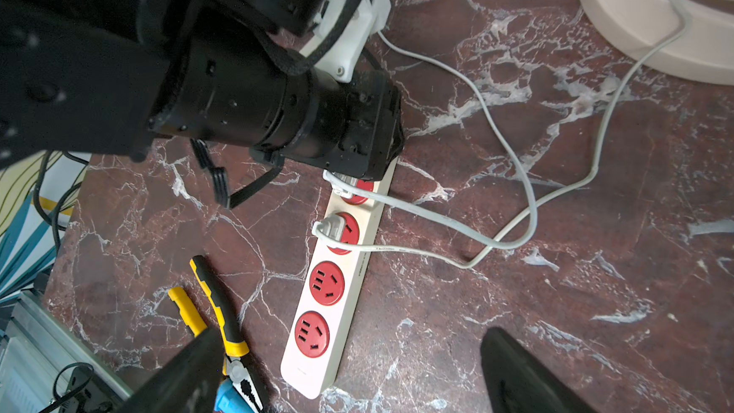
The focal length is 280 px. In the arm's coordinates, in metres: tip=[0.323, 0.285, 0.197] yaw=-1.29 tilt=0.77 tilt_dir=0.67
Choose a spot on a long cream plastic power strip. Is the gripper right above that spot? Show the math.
Long cream plastic power strip: at (308, 374)
Going straight down, the gripper lands at: (421, 286)
Gap right in the picture ≈ -0.103 m
Gap up in the picture ≈ -0.074 m
Picture right, in the arm's axes = (cos(yaw), sin(yaw)) = (cos(-1.29), sin(-1.29)) = (0.277, -0.961)
Picture up, in the arm's axes = (-sin(yaw), cos(yaw)) = (0.961, 0.277)
Move = gap right * picture right + gap up * picture up = -0.103 * (0.277, -0.961) + (-0.074) * (0.961, 0.277) = (-0.100, 0.078) m
Target = tip + move = (0.323, 0.285) + (-0.100, 0.078) = (0.223, 0.363) m
Distance to move = sqrt((-0.100)^2 + 0.078^2) = 0.127 m
Lined up (within 0.02 m)? 0.127 >= 0.02, so no
